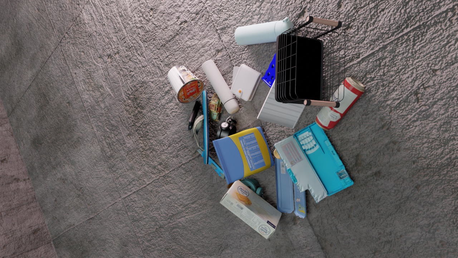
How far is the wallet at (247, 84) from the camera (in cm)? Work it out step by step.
Endpoints: (250, 67), (236, 97)
Real span ≈ 12.1 cm
Span in pixels = √((250 - 236)² + (97 - 67)²) = 33 px
Focal length ≈ 330 px
Distance = focal length · real span / span in pixels = 330 · 12.1 / 33 = 121.0 cm
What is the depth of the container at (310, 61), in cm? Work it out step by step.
Endpoints: (310, 15), (310, 105)
Real span ≈ 25.9 cm
Span in pixels = 105 - 15 = 90 px
Distance = focal length · real span / span in pixels = 330 · 25.9 / 90 = 95.0 cm
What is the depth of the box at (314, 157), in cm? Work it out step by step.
Endpoints: (296, 132), (330, 195)
Real span ≈ 23.0 cm
Span in pixels = √((330 - 296)² + (195 - 132)²) = 72 px
Distance = focal length · real span / span in pixels = 330 · 23.0 / 72 = 105.4 cm
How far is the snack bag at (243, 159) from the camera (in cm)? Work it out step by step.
Endpoints: (219, 163), (268, 145)
Real span ≈ 18.0 cm
Span in pixels = √((268 - 219)² + (163 - 145)²) = 52 px
Distance = focal length · real span / span in pixels = 330 · 18.0 / 52 = 114.2 cm
